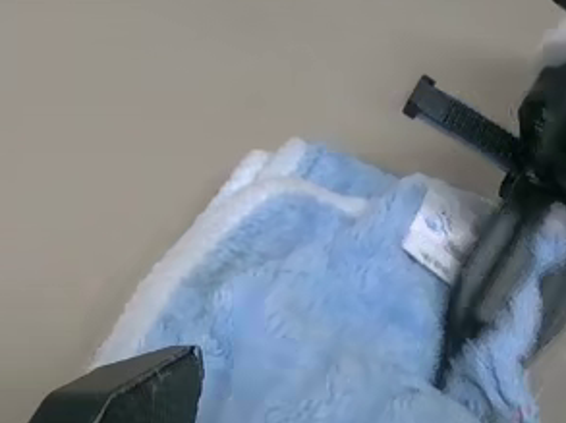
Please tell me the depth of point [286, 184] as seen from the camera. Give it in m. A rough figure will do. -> About 0.23 m.
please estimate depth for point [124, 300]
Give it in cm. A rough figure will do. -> Roughly 22 cm.
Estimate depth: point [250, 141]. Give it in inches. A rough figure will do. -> 11 in from the camera.
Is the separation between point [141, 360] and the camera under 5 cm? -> No
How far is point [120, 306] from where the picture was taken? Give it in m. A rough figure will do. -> 0.22 m.
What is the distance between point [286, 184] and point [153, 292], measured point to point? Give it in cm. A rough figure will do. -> Around 5 cm.
